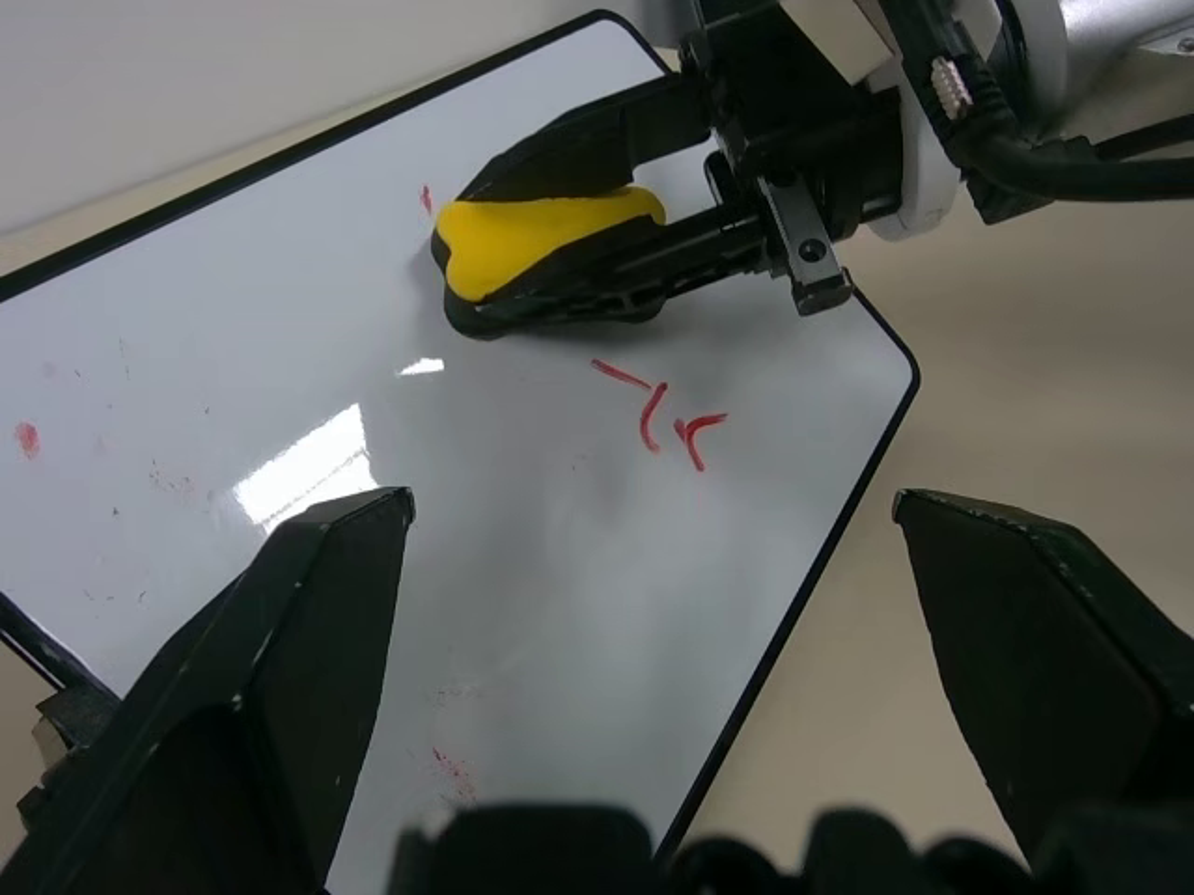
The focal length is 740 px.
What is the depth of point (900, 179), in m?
0.169
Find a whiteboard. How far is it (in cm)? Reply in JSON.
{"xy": [631, 592], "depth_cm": 19.7}
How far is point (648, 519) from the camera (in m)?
0.208
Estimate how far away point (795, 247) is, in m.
0.166
